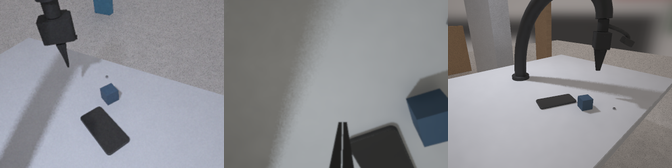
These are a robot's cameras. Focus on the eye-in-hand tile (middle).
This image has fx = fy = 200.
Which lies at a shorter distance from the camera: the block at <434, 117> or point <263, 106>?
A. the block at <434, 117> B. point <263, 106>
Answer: A.
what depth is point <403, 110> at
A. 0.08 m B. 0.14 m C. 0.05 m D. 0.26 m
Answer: D.
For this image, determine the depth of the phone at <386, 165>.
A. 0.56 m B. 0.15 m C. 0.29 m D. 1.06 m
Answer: C.
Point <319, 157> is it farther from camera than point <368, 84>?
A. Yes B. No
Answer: A.
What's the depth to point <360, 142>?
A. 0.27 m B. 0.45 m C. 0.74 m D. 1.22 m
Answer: A.
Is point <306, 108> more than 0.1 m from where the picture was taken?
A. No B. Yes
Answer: B.
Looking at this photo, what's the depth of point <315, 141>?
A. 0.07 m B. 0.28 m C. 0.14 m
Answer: B.
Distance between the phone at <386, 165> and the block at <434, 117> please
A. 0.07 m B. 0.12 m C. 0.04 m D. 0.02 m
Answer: B.
